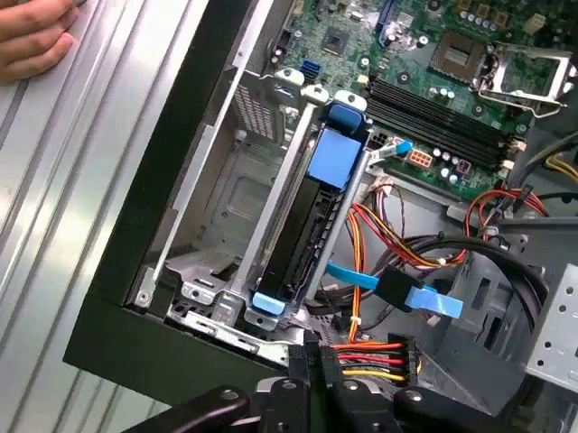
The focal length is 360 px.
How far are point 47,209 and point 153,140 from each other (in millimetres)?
244

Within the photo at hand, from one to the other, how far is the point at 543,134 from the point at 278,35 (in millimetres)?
266

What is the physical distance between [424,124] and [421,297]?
8.92 inches

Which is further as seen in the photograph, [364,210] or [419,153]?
[419,153]

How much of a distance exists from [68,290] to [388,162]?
0.329 metres

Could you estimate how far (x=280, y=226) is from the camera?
19.3 cm

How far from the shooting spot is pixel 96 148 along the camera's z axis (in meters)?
0.343

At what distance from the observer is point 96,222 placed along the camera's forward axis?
34.4 centimetres

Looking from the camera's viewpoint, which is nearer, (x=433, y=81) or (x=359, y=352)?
(x=359, y=352)

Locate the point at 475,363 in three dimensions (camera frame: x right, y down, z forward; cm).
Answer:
(14.4, 11.0, 27.3)

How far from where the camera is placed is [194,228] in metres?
0.309

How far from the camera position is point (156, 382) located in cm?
16.9

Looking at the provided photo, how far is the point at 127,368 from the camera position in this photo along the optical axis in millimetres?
169

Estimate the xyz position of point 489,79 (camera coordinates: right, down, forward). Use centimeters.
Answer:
(18.2, -12.9, 32.2)

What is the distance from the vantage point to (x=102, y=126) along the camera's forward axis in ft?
1.127

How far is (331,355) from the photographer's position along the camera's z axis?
0.448ft

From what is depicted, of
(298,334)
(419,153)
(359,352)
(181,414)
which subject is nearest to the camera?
(181,414)

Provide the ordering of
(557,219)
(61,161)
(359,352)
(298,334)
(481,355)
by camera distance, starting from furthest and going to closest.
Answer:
(61,161) → (481,355) → (557,219) → (298,334) → (359,352)

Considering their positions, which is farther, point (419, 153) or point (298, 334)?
point (419, 153)

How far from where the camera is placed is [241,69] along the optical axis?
17.5 centimetres

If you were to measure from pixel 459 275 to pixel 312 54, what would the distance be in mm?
230

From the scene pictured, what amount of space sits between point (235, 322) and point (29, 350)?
281 mm

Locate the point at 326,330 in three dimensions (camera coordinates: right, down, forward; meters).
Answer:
(0.026, 0.077, 0.251)
